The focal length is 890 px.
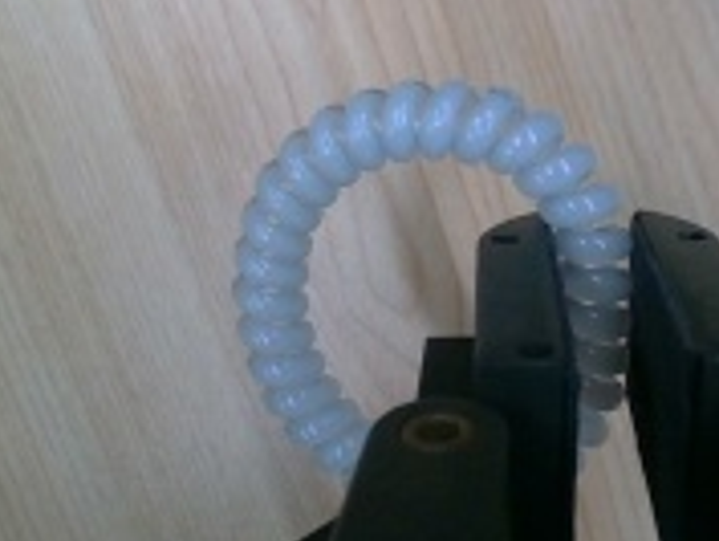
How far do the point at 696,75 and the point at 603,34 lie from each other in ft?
0.058

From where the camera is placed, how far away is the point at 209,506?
6.70 inches

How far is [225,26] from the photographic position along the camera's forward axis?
0.520 ft

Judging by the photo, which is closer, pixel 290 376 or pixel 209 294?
pixel 290 376

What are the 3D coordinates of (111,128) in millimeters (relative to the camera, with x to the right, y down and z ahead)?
(-43, -25, 164)

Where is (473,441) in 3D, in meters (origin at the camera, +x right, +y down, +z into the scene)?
(0.009, 0.013, 0.070)

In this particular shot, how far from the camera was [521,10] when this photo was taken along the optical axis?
14.9 cm

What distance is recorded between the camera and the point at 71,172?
6.56 inches

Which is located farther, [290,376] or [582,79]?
[582,79]

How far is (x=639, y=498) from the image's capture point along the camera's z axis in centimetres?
15.6

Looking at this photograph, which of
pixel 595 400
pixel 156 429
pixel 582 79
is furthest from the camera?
pixel 156 429

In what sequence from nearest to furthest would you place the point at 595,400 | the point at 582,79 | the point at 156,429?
the point at 595,400 → the point at 582,79 → the point at 156,429

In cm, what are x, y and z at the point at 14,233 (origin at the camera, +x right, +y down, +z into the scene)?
(-6.0, -0.7, 17.0)

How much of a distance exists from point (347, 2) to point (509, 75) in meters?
0.031

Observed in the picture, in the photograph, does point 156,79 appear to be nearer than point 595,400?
No

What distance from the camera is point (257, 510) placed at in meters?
0.169

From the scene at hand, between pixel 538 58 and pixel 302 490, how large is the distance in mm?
88

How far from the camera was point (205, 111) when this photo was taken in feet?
0.528

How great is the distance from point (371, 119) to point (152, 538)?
10.5 centimetres

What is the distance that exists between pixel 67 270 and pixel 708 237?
117 mm

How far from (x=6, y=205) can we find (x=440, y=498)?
128 mm

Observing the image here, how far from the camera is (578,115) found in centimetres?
14.9

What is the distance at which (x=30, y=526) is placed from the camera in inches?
6.95
